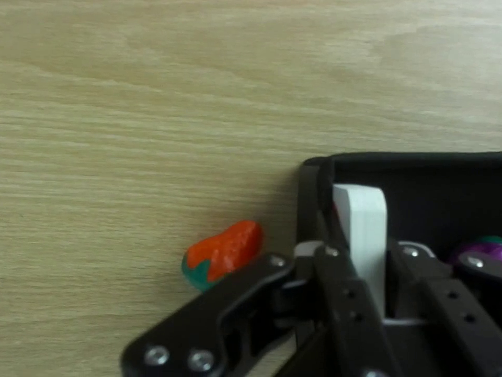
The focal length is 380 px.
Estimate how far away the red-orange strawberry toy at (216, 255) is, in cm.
21.3
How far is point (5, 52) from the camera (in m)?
0.215
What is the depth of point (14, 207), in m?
0.224
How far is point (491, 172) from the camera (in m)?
0.245
